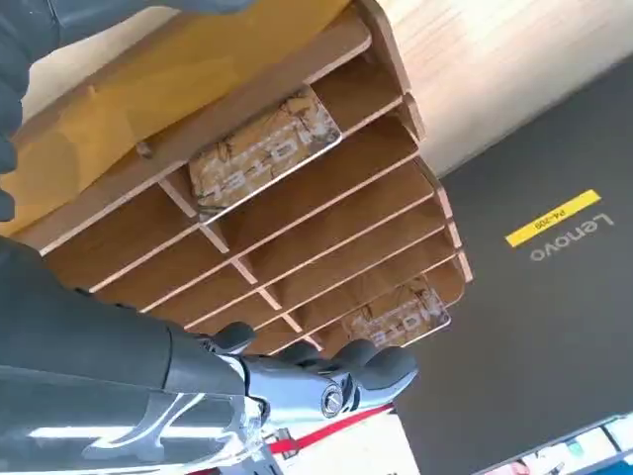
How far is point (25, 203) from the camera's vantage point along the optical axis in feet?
0.60

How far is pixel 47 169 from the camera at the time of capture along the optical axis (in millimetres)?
185

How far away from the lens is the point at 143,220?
0.641 feet

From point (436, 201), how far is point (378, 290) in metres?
0.06

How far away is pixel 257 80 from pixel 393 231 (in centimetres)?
10.1

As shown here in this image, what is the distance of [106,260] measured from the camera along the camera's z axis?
19.5 centimetres

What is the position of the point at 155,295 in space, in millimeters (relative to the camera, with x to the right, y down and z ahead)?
(-78, 28, 205)

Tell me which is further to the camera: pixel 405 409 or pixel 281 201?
pixel 405 409

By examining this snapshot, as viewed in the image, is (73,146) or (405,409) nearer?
(73,146)

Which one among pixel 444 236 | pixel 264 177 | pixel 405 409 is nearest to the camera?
pixel 264 177

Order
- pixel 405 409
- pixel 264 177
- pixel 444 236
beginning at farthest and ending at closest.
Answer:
pixel 405 409 → pixel 444 236 → pixel 264 177

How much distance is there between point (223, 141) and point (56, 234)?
8.3 cm

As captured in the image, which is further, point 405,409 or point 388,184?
point 405,409

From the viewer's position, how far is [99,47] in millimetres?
199

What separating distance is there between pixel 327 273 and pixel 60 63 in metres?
0.17

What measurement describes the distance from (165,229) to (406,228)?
0.389ft

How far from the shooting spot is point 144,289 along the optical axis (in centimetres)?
20.7

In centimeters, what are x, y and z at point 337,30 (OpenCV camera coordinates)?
(0.8, -8.0, 16.5)

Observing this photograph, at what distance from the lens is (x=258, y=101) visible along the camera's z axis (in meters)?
0.17

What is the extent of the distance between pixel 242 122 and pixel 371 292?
121 millimetres

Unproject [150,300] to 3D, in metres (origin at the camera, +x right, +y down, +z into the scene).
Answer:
(-0.081, 0.031, 0.206)

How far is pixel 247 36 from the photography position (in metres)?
0.17

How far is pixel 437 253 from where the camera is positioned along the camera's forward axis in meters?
0.23
